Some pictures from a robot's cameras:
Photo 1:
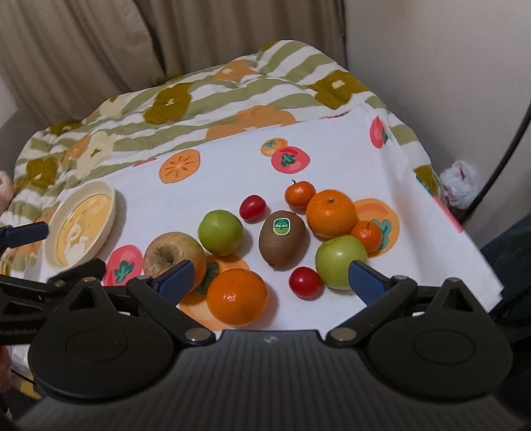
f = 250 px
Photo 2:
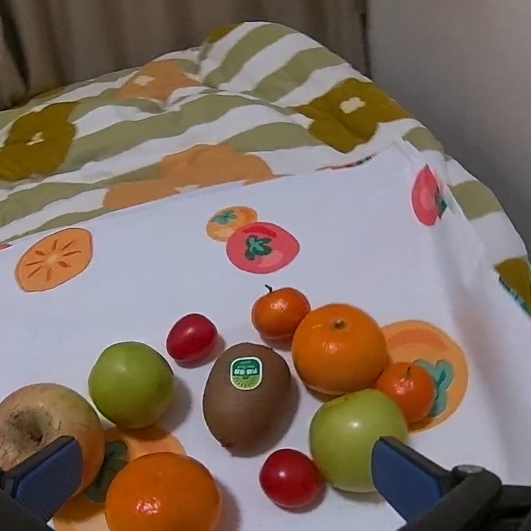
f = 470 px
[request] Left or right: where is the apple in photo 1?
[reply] left
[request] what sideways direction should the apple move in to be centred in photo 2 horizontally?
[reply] right
